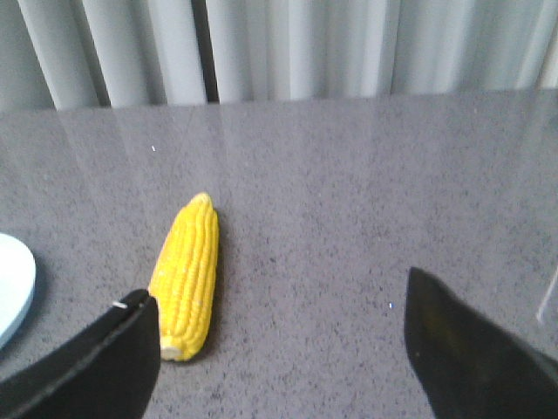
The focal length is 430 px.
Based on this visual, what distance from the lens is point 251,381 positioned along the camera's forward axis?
0.307 m

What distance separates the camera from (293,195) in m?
0.481

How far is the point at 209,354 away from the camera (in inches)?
12.79

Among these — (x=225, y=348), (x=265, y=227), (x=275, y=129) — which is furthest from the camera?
(x=275, y=129)

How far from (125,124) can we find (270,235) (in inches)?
13.22

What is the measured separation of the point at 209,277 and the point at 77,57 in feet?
1.620

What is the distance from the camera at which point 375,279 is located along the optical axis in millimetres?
377

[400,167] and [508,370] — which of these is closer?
[508,370]

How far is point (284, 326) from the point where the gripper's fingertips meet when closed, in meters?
0.237

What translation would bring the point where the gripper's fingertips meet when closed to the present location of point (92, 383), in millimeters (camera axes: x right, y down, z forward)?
(-37, 2, -37)

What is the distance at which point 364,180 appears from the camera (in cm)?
50.0

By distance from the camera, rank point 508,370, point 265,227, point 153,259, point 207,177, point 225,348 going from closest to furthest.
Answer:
1. point 508,370
2. point 225,348
3. point 153,259
4. point 265,227
5. point 207,177

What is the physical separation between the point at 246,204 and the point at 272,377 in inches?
8.08

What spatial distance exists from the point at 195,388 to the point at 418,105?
518 millimetres

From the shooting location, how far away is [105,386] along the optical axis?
8.5 centimetres

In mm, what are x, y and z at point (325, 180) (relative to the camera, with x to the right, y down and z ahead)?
(58, -22, 503)

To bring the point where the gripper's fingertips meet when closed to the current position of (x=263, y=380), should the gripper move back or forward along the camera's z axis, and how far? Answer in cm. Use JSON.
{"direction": "forward", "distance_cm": 19.1}

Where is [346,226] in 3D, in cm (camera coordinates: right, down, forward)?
(7.1, 2.8, 43.5)

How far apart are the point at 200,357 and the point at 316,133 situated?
36.2 cm

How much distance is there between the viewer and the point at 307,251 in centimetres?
40.9

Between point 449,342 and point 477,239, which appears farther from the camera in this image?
point 477,239

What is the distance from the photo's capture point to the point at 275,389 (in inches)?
11.87

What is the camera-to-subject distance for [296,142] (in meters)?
0.575

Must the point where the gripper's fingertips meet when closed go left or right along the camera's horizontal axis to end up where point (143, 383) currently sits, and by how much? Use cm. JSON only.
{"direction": "left", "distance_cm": 3.5}

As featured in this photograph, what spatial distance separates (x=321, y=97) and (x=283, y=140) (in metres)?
0.177

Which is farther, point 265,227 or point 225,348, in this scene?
point 265,227

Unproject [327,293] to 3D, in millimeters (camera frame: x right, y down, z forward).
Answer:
(44, 81, 367)
